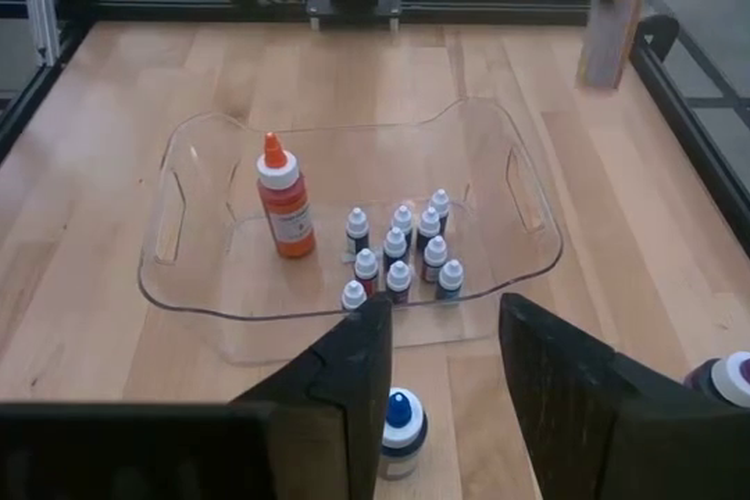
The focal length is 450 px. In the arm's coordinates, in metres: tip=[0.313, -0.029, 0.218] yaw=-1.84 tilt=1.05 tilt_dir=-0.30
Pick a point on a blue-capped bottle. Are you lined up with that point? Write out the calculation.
Blue-capped bottle: pixel (399, 434)
Where the gripper would land if lowered straight down: below the image
Gap right in the image ≈ -0.005 m
Gap up in the image ≈ 0.019 m
Image right, in the arm's axes = (cos(yaw), sin(yaw)) = (cos(-1.84), sin(-1.84)) = (-0.266, -0.964)
Image up, in the arm's axes = (-sin(yaw), cos(yaw)) = (0.964, -0.266)
Move = gap right × image right + gap up × image up = -0.005 × (-0.266, -0.964) + 0.019 × (0.964, -0.266) = (0.020, 0.000) m
Target = tip + move = (0.313, -0.029) + (0.020, 0.000) = (0.333, -0.029) m
Distance to move = √(0.020² + 0.000²) = 0.02000 m
Lined up (within 0.02 m)? 0.02000 ≥ 0.02, so no
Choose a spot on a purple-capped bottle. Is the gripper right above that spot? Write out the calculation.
Purple-capped bottle: pixel (738, 378)
Where the gripper would land if lowered straight down: below the image
Gap right in the image ≈ 0.186 m
Gap up in the image ≈ 0.050 m
Image right, in the arm's axes = (cos(yaw), sin(yaw)) = (cos(-1.84), sin(-1.84)) = (-0.266, -0.964)
Image up, in the arm's axes = (-sin(yaw), cos(yaw)) = (0.964, -0.266)
Move = gap right × image right + gap up × image up = 0.186 × (-0.266, -0.964) + 0.050 × (0.964, -0.266) = (-0.001, -0.193) m
Target = tip + move = (0.313, -0.029) + (-0.001, -0.193) = (0.312, -0.222) m
Distance to move = √((-0.001)² + (-0.193)²) = 0.193 m
Lined up (within 0.02 m)? 0.193 ≥ 0.02, so no
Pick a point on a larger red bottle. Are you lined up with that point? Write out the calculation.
Larger red bottle: pixel (285, 202)
Where the gripper would land if lowered straight down: below the image
Gap right in the image ≈ -0.089 m
Gap up in the image ≈ 0.185 m
Image right, in the arm's axes = (cos(yaw), sin(yaw)) = (cos(-1.84), sin(-1.84)) = (-0.266, -0.964)
Image up, in the arm's axes = (-sin(yaw), cos(yaw)) = (0.964, -0.266)
Move = gap right × image right + gap up × image up = -0.089 × (-0.266, -0.964) + 0.185 × (0.964, -0.266) = (0.202, 0.037) m
Target = tip + move = (0.313, -0.029) + (0.202, 0.037) = (0.515, 0.008) m
Distance to move = √(0.202² + 0.037²) = 0.205 m
Lined up (within 0.02 m)? 0.205 ≥ 0.02, so no
